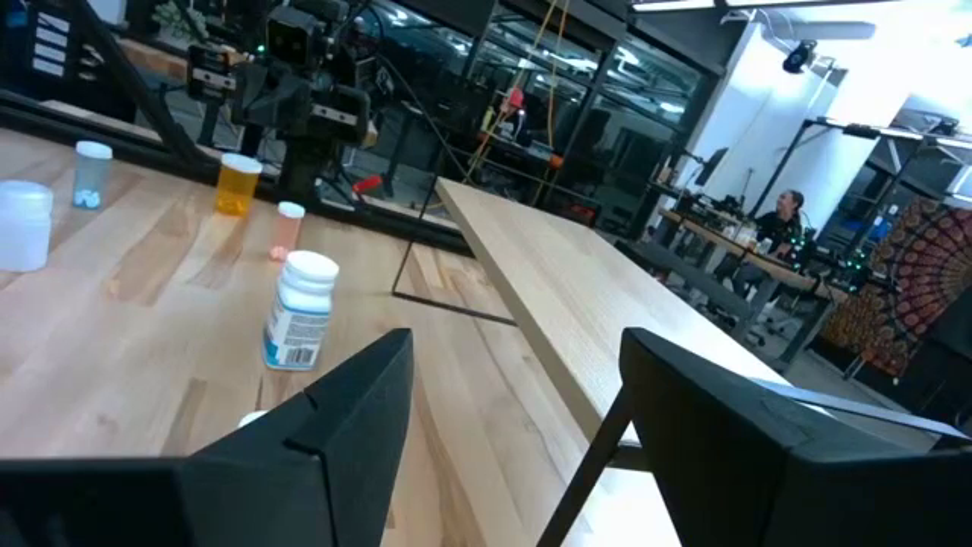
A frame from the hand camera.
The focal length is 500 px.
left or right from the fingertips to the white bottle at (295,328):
Left.
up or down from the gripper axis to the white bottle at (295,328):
Down.
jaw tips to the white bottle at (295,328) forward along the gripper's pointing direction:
23.1 cm.
